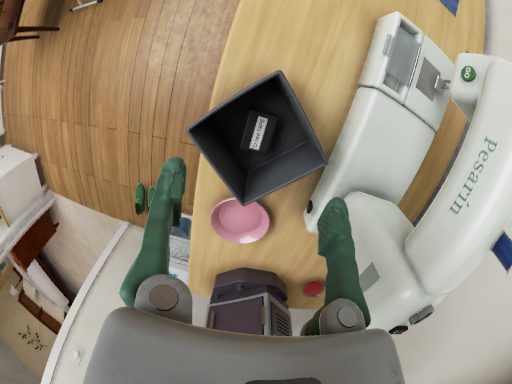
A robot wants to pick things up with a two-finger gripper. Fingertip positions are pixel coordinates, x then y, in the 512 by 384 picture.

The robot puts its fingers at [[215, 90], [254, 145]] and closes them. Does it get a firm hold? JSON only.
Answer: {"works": true}

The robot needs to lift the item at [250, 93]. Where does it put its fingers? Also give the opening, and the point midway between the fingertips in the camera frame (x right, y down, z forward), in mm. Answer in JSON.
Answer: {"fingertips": [[223, 93], [250, 140]], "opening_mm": 71, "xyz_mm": [-24, -94, 232]}

